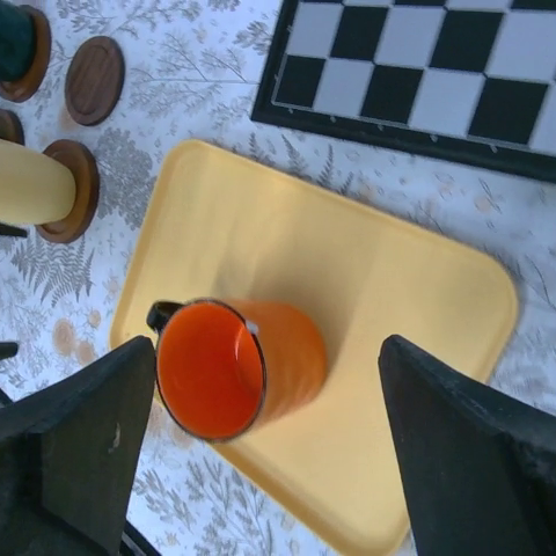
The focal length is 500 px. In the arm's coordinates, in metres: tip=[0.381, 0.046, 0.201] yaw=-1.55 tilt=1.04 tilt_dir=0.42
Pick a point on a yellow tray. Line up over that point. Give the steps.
Yellow tray: at (253, 236)
Going straight down, the gripper lands at: (446, 323)
Gap right in the picture ≈ -0.147 m
Gap up in the picture ≈ 0.066 m
Picture right, in the arm's axes = (cos(yaw), sin(yaw)) = (cos(-1.55), sin(-1.55)) = (0.021, -1.000)
Picture up, in the arm's axes = (-sin(yaw), cos(yaw)) = (1.000, 0.021)
Move = gap right × picture right + gap up × picture up = -0.147 × (0.021, -1.000) + 0.066 × (1.000, 0.021) = (0.063, 0.148) m
Goal = tip + move = (0.381, 0.046) + (0.063, 0.148) = (0.444, 0.194) m
Length of the move = √(0.063² + 0.148²) = 0.161 m
Lined up already (within 0.02 m)? 0.161 ≥ 0.02, so no
